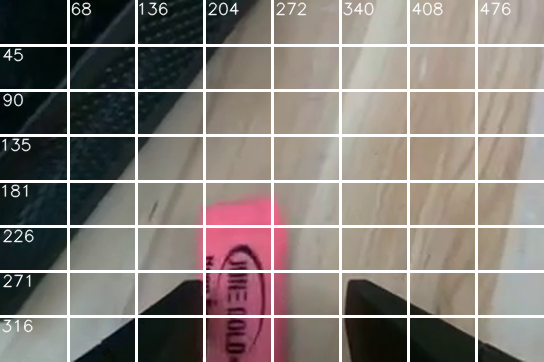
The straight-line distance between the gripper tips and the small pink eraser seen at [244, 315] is 0.8 cm.
